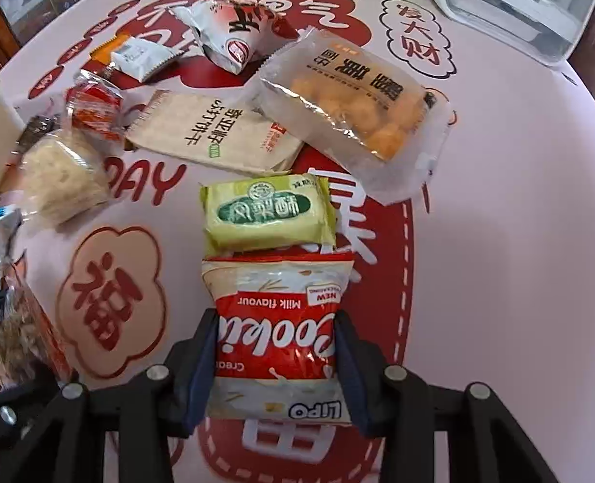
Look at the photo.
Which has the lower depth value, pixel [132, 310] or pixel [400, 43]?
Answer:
pixel [132, 310]
